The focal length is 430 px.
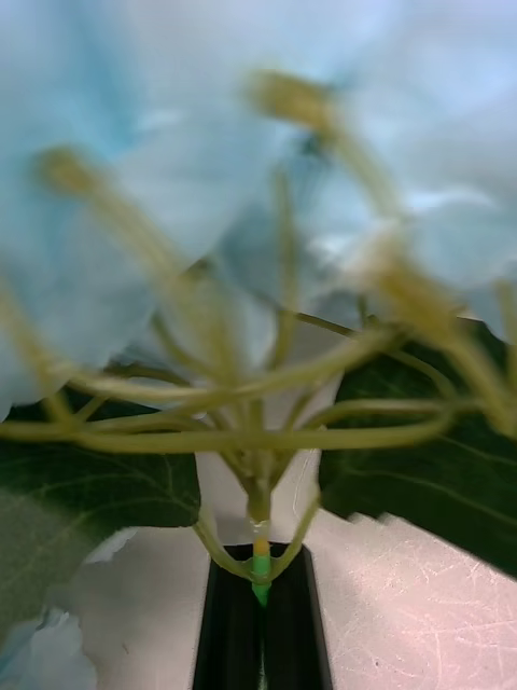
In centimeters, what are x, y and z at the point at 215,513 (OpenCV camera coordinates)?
(-1.0, 4.4, 11.2)

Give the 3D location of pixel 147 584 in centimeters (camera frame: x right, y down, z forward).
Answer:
(-3.0, 6.6, 11.7)

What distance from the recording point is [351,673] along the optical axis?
0.110 metres

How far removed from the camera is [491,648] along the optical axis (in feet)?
0.342

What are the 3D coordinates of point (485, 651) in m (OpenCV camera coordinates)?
(0.058, 0.076, 0.105)

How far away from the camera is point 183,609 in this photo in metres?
0.116

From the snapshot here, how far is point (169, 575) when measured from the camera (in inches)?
4.54

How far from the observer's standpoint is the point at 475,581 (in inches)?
4.04

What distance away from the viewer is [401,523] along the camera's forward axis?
0.345 feet

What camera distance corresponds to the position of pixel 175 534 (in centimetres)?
11.5

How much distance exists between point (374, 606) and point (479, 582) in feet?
0.087

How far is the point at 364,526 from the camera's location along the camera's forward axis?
0.106 metres

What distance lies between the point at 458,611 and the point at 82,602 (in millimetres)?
103

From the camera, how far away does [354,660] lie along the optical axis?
0.110 m

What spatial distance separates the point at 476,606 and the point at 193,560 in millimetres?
72

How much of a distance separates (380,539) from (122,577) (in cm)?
7.2

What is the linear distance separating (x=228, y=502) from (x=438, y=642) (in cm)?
6.3
